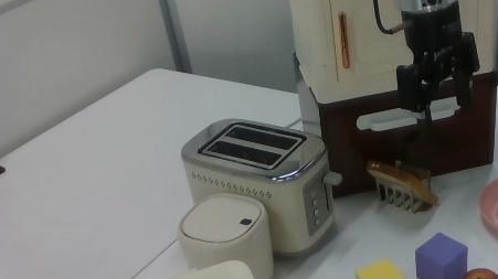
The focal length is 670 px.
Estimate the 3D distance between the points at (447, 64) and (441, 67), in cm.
2.6
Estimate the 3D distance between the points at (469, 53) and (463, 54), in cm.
1.2
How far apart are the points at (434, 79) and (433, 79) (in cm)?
0.2
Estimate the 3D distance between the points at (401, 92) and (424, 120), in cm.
5.3
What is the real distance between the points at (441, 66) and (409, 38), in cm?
5.7
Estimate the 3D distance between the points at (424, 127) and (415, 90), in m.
0.061
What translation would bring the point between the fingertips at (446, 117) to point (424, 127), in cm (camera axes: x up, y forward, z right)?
-1.6, -4.2, -3.6
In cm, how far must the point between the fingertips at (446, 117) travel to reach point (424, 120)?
5.9
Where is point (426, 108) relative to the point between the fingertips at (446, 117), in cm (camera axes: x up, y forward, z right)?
0.9, -5.5, -3.5
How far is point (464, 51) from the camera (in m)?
0.950
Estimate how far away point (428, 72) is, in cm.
88.8
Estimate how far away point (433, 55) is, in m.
0.888
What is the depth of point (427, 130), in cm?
91.5
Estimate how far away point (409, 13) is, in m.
0.883
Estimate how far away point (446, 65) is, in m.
0.911
